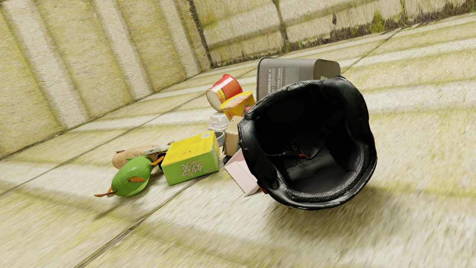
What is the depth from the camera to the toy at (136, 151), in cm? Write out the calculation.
Edges: (112, 163), (159, 153)
True size across the view ≈ 17.3 cm
Size in the image = sqrt((159 - 112)^2 + (163 - 153)^2) = 48 px
Focal length ≈ 340 px
Distance = focal length * true size / size in the image = 340 * 17.3 / 48 = 122.5 cm
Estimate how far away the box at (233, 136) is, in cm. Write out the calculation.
Edges: (234, 115), (230, 156)
True size across the view ≈ 12.9 cm
Size in the image = sqrt((234 - 230)^2 + (156 - 115)^2) = 41 px
Distance = focal length * true size / size in the image = 340 * 12.9 / 41 = 107.0 cm
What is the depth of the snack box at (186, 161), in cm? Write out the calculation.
Edges: (161, 166), (219, 148)
True size across the view ≈ 19.1 cm
Size in the image = sqrt((219 - 161)^2 + (166 - 148)^2) = 61 px
Distance = focal length * true size / size in the image = 340 * 19.1 / 61 = 106.5 cm
